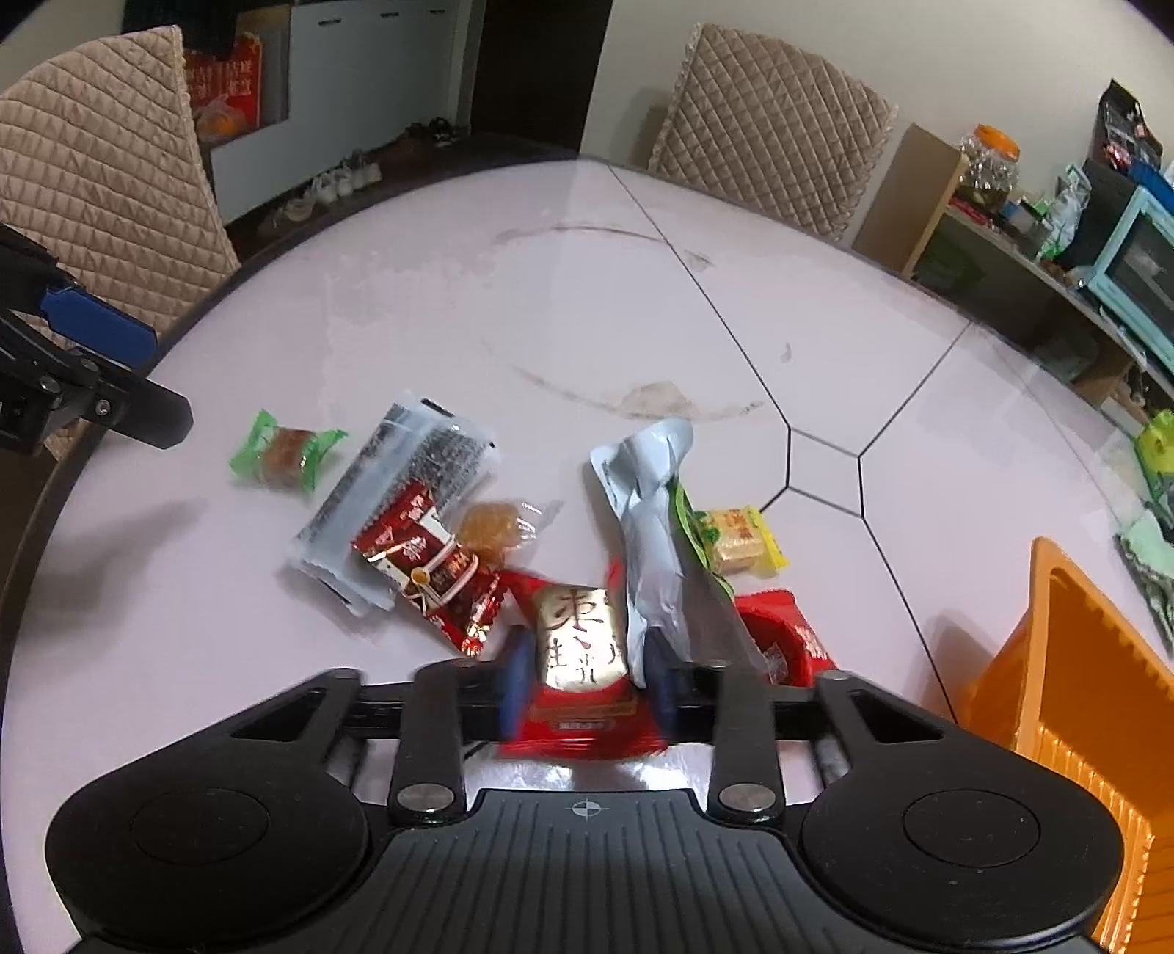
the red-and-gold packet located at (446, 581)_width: 0.025 m.
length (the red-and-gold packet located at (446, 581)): 0.052 m.
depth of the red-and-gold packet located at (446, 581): 0.171 m.
